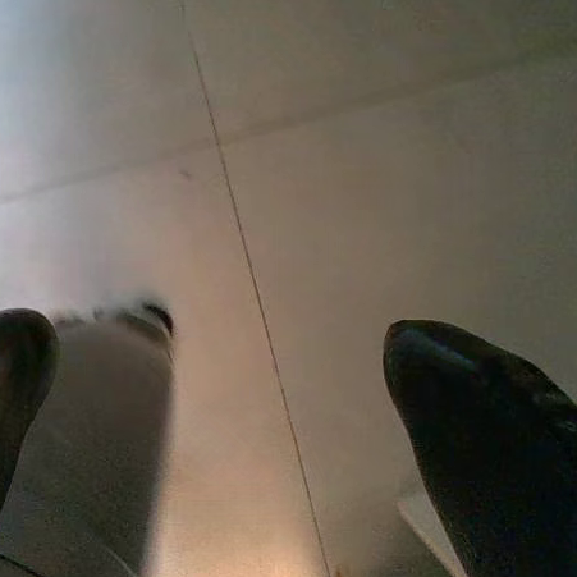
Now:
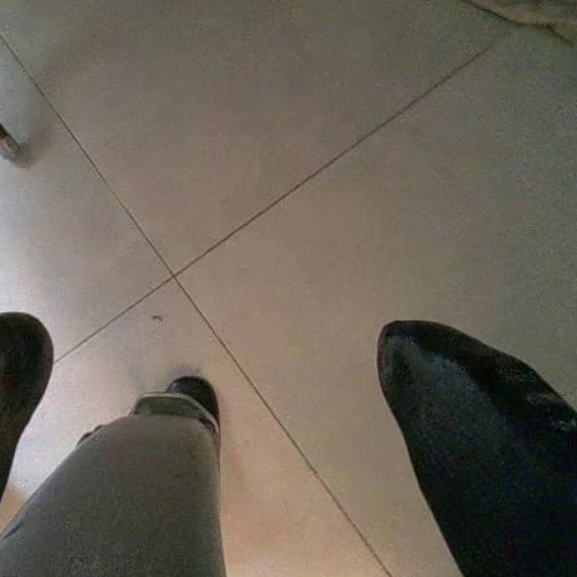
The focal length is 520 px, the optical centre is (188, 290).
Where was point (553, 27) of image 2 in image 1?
out of view
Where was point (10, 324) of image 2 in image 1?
on the gripper
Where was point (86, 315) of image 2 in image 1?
[118, 149]
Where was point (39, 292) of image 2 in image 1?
[77, 108]
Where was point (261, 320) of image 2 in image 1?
[286, 215]
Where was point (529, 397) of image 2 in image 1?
on the gripper
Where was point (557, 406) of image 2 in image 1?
on the gripper
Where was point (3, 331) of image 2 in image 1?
on the gripper
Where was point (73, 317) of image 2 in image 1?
[104, 147]
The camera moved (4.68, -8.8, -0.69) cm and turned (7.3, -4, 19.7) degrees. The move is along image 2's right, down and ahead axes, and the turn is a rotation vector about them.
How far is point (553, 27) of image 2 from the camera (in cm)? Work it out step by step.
In image 1: out of view, so can't triangulate
Depth by eye: about 62.0 cm
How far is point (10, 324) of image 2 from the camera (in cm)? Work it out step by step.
In image 1: it moves with the camera, so can't triangulate
Depth by eye: about 9.0 cm
